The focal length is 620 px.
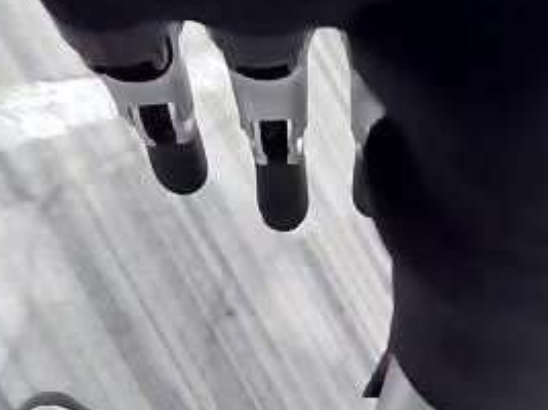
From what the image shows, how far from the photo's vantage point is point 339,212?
688 mm

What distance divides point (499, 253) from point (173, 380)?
0.549m

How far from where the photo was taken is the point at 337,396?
2.036ft

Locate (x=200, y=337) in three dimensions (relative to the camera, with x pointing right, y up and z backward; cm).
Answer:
(-7.1, -12.9, -59.8)

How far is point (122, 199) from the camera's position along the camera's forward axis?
2.018 feet

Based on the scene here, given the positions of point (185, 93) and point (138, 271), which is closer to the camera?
point (185, 93)

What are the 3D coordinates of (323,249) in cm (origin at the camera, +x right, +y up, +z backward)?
(5.2, -4.9, -66.7)

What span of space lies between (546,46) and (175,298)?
0.572 metres

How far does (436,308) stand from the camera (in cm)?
7.7

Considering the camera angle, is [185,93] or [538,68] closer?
[538,68]

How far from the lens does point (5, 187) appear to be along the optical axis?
58.6 centimetres

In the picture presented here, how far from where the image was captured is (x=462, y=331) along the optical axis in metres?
0.076

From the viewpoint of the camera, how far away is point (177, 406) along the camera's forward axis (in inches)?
22.53

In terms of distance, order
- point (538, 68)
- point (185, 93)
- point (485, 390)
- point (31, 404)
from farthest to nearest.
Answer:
1. point (31, 404)
2. point (185, 93)
3. point (485, 390)
4. point (538, 68)

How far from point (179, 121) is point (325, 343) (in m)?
0.503

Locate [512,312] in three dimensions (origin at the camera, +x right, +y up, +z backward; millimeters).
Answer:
(28, -13, -71)

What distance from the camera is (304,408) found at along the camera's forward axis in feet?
1.987

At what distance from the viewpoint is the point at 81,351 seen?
1.845 ft

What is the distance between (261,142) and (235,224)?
461mm

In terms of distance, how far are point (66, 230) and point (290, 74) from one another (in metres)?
0.480

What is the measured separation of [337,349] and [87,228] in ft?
0.884

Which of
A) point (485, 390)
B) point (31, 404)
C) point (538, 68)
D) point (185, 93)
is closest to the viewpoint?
point (538, 68)

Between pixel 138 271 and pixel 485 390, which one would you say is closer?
pixel 485 390
